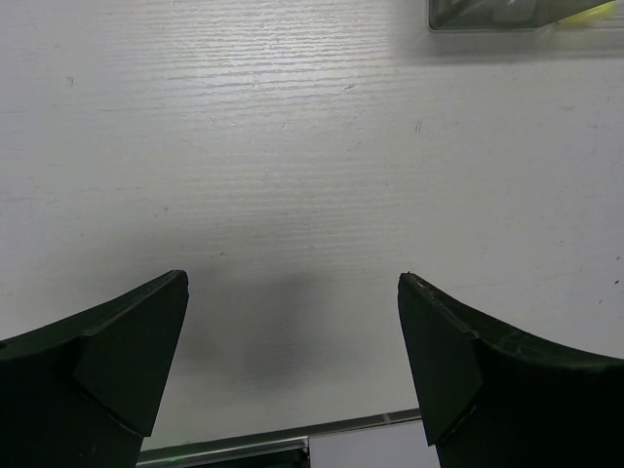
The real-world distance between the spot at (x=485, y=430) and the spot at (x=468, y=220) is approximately 8 inches.
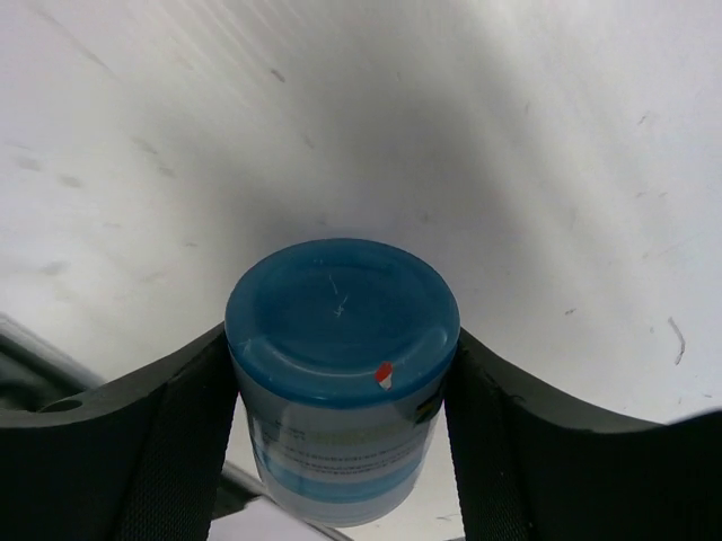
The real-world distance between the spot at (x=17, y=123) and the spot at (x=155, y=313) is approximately 4 inches.
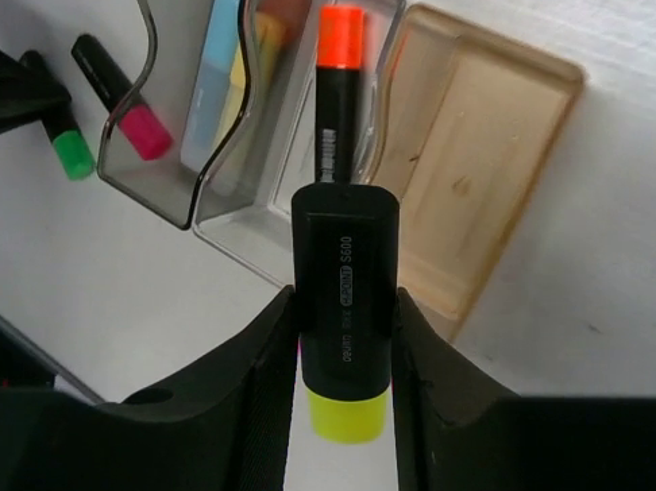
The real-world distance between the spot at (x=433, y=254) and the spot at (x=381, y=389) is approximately 6 inches.
